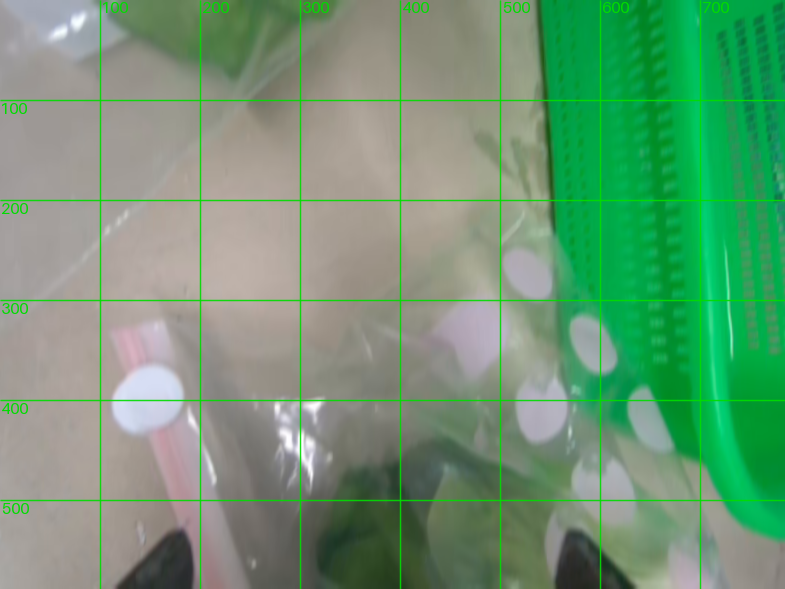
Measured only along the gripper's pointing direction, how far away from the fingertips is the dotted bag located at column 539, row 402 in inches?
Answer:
Approx. 3.5 inches.
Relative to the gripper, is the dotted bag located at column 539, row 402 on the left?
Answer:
No.
